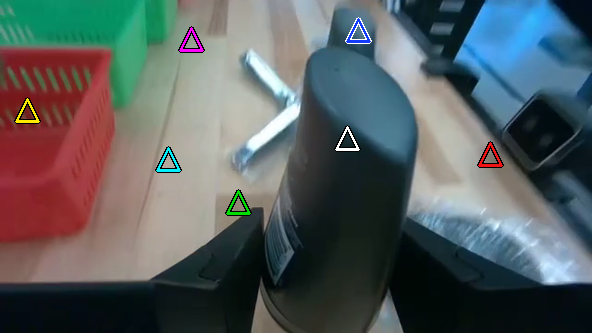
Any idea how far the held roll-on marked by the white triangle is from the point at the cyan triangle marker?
Around 17.9 centimetres.
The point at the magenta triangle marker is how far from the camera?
Around 32.8 centimetres.
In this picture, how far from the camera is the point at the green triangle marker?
Around 18.9 centimetres.
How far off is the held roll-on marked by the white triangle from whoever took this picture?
Around 6.0 centimetres.
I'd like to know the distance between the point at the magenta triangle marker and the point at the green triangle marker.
Around 22.9 centimetres.
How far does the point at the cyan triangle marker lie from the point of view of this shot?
Around 20.8 centimetres.
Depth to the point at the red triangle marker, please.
Around 24.5 centimetres.
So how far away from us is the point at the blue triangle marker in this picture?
Around 12.1 centimetres.
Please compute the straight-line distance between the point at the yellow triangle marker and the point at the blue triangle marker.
Around 22.2 centimetres.
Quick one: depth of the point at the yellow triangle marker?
Around 20.0 centimetres.
